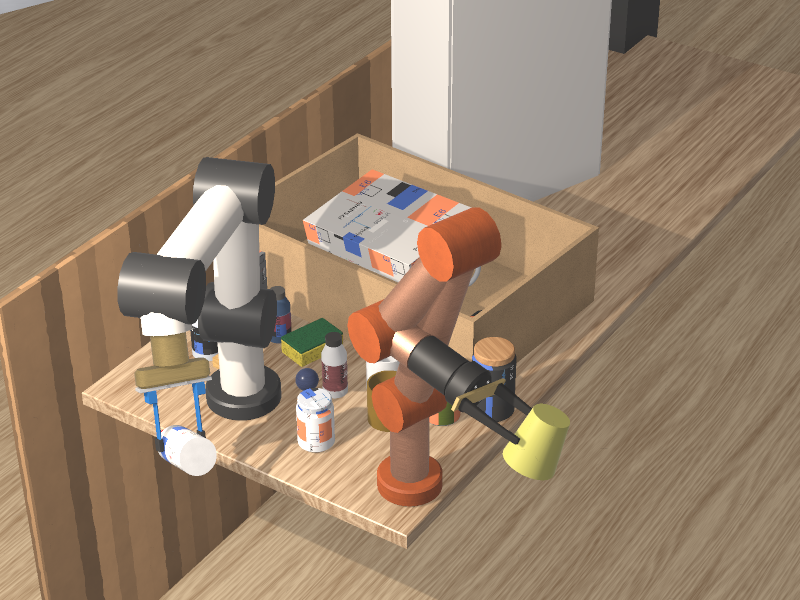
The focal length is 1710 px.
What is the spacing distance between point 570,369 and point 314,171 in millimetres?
695

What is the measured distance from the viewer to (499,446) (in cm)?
301.1

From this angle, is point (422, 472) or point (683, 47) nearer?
point (422, 472)

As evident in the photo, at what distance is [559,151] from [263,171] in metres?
0.987

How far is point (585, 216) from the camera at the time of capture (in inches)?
142.41

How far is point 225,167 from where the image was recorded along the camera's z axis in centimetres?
285.3

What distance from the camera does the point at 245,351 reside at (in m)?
2.999

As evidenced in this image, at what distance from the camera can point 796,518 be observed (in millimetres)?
4119

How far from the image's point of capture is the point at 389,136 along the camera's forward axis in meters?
4.136

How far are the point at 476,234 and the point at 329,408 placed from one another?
0.583 m

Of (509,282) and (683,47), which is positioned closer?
(509,282)

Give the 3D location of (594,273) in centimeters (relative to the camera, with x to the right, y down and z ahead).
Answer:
(37.7, -5.1, 331.5)

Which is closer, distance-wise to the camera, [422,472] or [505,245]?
[422,472]

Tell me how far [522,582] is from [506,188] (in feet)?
3.123

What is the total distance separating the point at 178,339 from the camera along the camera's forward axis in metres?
2.721

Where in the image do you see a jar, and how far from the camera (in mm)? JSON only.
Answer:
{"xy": [315, 420], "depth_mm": 2929}

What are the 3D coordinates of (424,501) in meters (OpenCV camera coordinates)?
(0.041, 0.336, 2.855)

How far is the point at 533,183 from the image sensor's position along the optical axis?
3.643m
